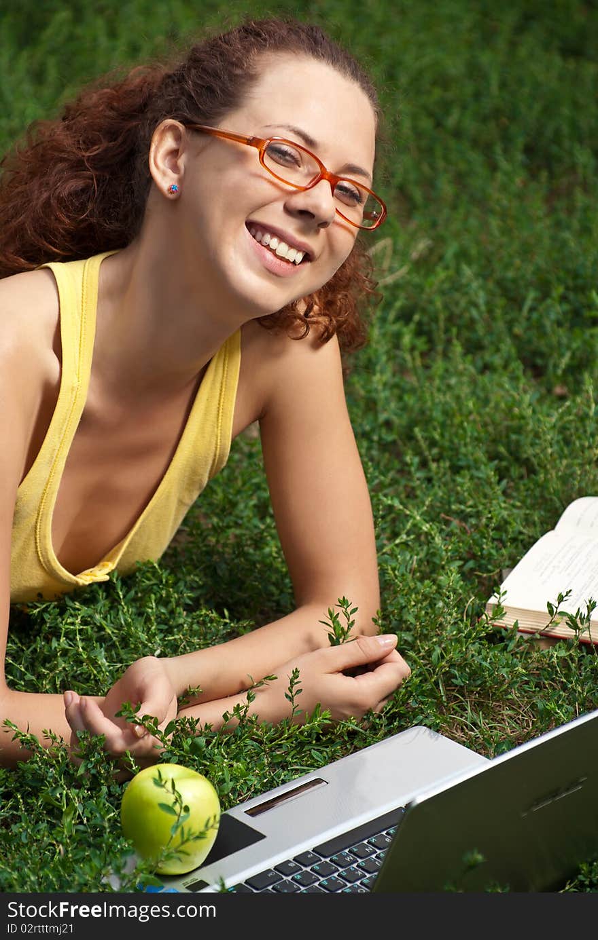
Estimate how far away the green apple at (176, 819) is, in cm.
170.3
